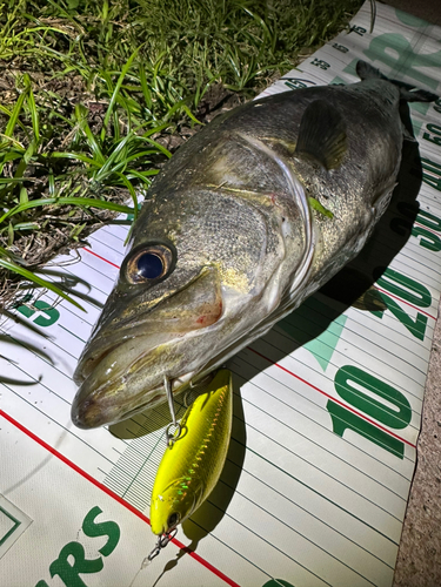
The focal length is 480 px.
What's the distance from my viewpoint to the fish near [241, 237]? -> 30.7 centimetres
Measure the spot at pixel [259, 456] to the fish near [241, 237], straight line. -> 17.4 centimetres
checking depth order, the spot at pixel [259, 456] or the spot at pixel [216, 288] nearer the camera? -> The spot at pixel [216, 288]
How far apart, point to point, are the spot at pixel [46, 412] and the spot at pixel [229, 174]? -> 22.0 centimetres
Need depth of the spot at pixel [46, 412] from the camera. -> 35.5 centimetres
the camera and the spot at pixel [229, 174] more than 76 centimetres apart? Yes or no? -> No
